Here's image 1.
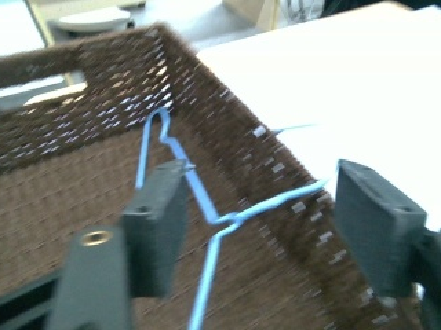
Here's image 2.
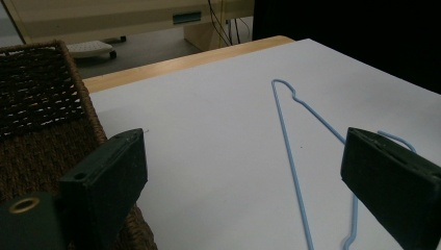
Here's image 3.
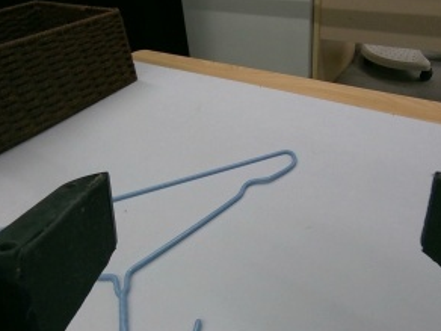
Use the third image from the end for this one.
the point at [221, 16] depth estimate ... 194 centimeters.
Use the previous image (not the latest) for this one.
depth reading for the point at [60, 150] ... 29 centimeters.
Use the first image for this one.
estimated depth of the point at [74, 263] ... 6 centimeters.
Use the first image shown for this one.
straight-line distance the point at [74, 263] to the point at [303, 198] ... 16 centimeters.
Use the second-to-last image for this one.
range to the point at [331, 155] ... 33 centimeters.
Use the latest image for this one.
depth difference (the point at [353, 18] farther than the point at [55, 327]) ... 127 centimeters.
